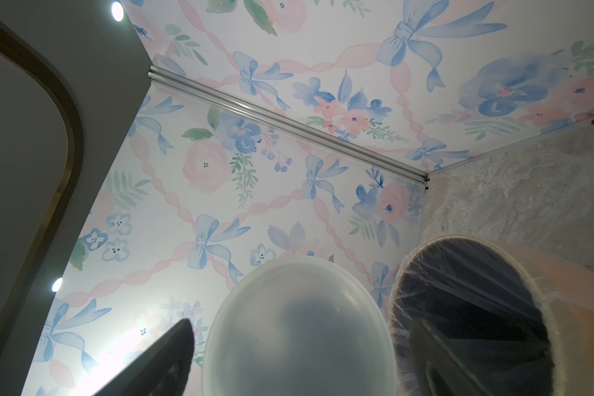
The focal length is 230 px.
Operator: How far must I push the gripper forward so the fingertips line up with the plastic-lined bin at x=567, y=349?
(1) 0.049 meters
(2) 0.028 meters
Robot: (1) 0.049 meters
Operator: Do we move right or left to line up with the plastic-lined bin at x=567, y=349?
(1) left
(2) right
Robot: (2) right
